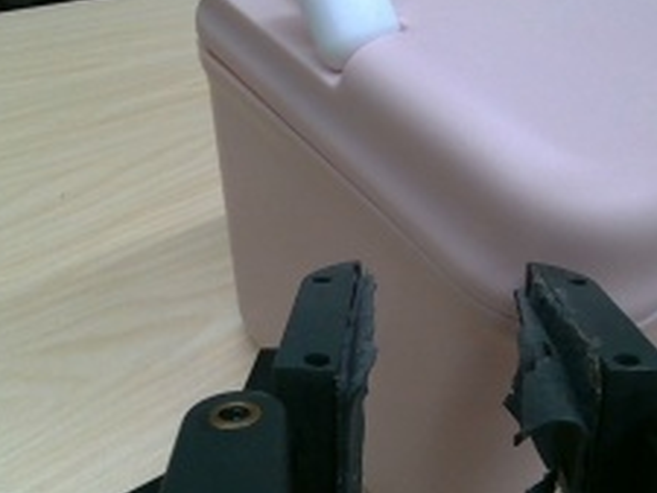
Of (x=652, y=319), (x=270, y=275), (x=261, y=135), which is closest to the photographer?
(x=652, y=319)

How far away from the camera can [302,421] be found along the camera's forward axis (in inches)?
2.92

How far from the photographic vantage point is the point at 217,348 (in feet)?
0.879

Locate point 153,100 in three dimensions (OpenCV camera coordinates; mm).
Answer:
(-109, -92, 418)

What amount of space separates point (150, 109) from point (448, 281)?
335 millimetres

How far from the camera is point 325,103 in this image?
0.490ft

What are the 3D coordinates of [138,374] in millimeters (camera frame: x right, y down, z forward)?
(-75, 52, 257)

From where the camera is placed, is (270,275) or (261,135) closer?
(261,135)

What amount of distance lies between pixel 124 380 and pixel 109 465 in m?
0.037

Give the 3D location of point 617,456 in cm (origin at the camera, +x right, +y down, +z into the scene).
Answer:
(3.4, 2.5, 7.1)

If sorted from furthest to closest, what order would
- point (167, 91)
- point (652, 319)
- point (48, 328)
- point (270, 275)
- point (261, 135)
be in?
point (167, 91), point (48, 328), point (270, 275), point (261, 135), point (652, 319)

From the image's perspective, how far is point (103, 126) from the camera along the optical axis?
0.394 m

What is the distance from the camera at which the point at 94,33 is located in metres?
0.488

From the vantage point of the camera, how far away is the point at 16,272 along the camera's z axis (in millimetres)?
299

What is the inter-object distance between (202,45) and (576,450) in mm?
154

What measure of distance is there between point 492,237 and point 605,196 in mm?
19

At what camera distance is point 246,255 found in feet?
0.761

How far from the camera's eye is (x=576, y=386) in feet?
0.251

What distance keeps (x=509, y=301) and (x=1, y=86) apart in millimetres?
412

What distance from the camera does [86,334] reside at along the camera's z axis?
272mm

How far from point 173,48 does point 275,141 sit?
33.6 cm

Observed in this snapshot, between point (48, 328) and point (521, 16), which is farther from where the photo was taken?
point (48, 328)

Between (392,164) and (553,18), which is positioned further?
(553,18)
